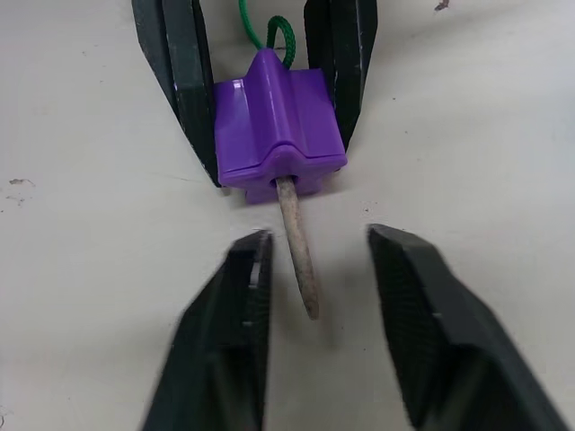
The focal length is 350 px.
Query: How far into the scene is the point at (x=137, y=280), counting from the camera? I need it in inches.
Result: 3.8 inches
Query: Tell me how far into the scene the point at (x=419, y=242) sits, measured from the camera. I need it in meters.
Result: 0.078 meters
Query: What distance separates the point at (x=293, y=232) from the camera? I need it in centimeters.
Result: 9.8 centimeters
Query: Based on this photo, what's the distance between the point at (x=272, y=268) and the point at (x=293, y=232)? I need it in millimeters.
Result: 12 millimeters
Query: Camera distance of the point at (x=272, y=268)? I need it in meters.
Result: 0.095 meters
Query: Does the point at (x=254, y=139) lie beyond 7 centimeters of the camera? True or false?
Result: true
